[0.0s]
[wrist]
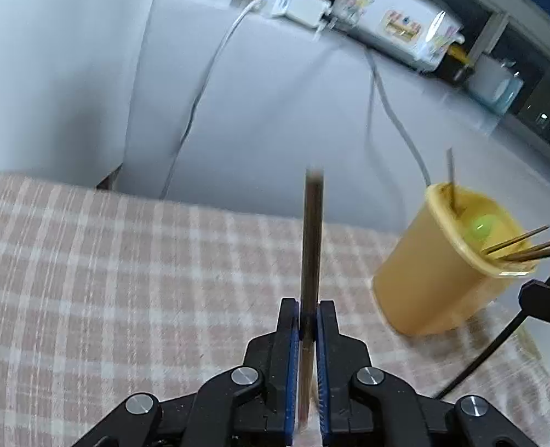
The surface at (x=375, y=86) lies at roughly 41 centimeters from the camera.
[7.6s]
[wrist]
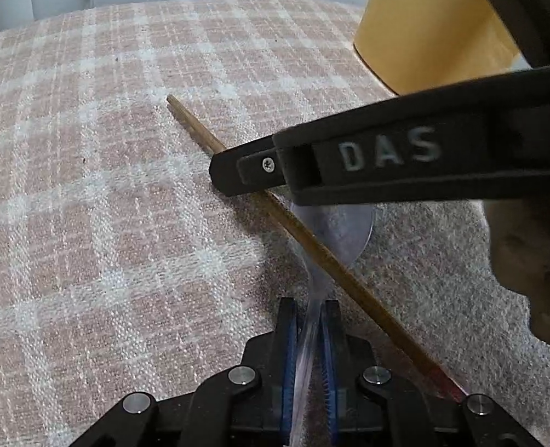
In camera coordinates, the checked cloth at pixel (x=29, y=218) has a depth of 11 centimeters.
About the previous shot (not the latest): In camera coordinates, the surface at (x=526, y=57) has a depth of 87 centimeters.
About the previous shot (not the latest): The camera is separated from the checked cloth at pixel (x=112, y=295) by 26 centimeters.
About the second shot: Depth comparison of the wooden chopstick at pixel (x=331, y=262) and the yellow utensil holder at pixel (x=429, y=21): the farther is the yellow utensil holder.
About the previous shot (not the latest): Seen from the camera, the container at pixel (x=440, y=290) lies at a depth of 28 centimeters.
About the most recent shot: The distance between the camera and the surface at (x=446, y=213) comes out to 17 centimeters.
